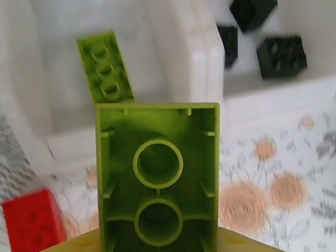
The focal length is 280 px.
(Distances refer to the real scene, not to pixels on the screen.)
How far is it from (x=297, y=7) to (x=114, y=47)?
0.524 ft

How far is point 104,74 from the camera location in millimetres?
215

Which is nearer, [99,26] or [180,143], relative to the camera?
[180,143]

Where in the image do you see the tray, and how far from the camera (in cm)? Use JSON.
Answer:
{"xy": [198, 57], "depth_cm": 16.5}

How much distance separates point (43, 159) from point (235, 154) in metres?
0.148

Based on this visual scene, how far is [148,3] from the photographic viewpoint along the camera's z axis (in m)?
0.238

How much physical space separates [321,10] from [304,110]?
0.078m

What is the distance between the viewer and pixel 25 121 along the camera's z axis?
0.512 feet

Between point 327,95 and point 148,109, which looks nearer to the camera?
point 148,109

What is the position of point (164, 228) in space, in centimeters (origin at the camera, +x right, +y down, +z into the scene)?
(-0.1, 3.1, 8.1)

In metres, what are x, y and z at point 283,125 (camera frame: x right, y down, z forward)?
(0.100, 0.000, 0.243)

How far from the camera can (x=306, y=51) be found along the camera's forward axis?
242 mm

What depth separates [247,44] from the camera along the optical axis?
25.9cm

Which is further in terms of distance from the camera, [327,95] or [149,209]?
[327,95]

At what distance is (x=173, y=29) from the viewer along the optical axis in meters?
0.184

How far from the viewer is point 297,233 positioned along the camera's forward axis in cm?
21.8

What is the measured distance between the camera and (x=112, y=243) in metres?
0.078

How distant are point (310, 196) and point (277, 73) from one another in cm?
10.6
